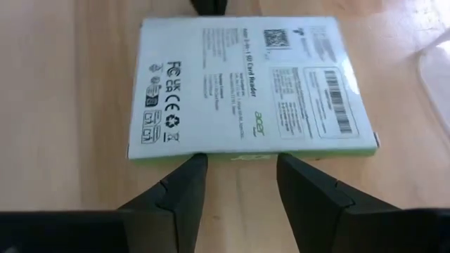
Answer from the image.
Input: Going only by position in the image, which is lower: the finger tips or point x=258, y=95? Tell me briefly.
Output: The finger tips are lower in the image.
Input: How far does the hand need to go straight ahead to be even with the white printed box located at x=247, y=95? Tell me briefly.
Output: 2.0 centimetres.
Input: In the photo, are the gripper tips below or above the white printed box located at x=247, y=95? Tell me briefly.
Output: The gripper tips appear below the white printed box located at x=247, y=95 in the photo.
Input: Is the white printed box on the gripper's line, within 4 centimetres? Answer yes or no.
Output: yes
